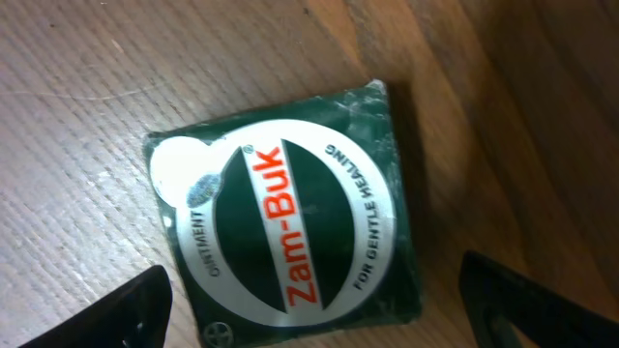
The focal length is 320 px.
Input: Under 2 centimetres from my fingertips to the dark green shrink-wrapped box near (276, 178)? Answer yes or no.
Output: no
